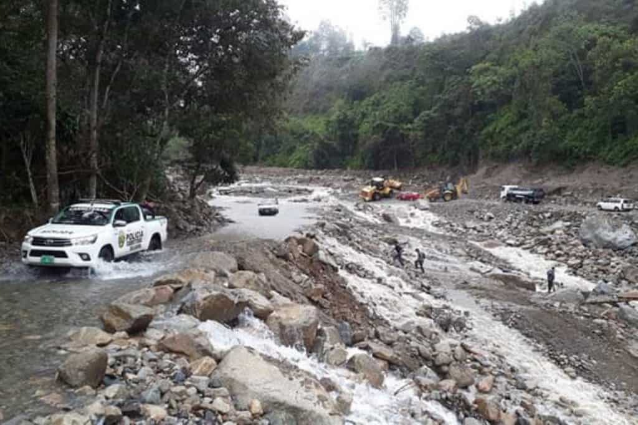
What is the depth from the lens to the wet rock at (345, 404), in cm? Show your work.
Edge pixels: (343, 392), (344, 415)
True size parallel to the image plane: about 34.8 cm
Size in pixels = sqrt((344 - 343)^2 + (415 - 392)^2) = 23 px
Focal length: about 510 px
Depth = focal length * true size / size in pixels = 510 * 34.8 / 23 = 771.7 cm
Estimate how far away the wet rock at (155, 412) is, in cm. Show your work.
Edge pixels: (141, 411), (167, 414)
True size parallel to the image plane: about 30.5 cm
Size in pixels = sqrt((167 - 141)^2 + (414 - 411)^2) = 26 px
Depth = focal length * true size / size in pixels = 510 * 30.5 / 26 = 598.3 cm
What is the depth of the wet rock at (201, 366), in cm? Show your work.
Edge pixels: (189, 365), (216, 365)
True size parallel to the image plane: about 37.9 cm
Size in pixels = 216 - 189 = 27 px
Depth = focal length * true size / size in pixels = 510 * 37.9 / 27 = 715.9 cm
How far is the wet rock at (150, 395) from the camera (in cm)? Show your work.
Edge pixels: (140, 395), (161, 395)
True size parallel to the image plane: about 25.8 cm
Size in pixels = 161 - 140 = 21 px
Depth = focal length * true size / size in pixels = 510 * 25.8 / 21 = 626.6 cm
